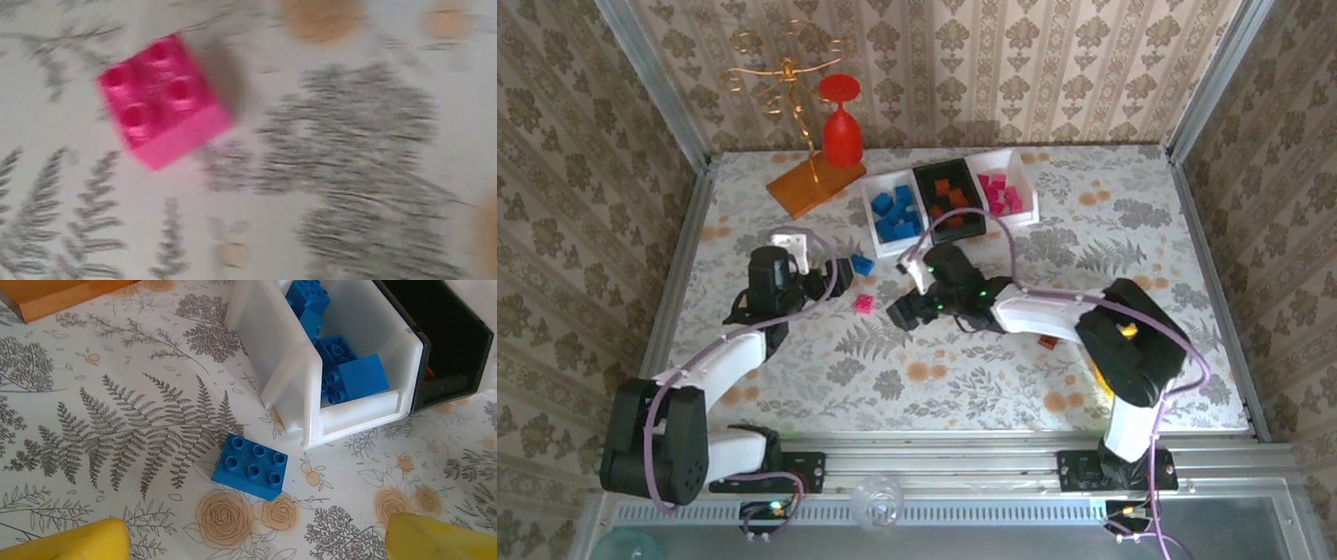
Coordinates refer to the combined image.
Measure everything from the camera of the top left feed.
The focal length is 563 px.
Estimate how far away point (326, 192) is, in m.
0.174
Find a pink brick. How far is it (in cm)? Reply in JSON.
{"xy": [164, 100], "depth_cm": 17.3}
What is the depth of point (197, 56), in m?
0.200
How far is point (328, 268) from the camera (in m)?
0.165
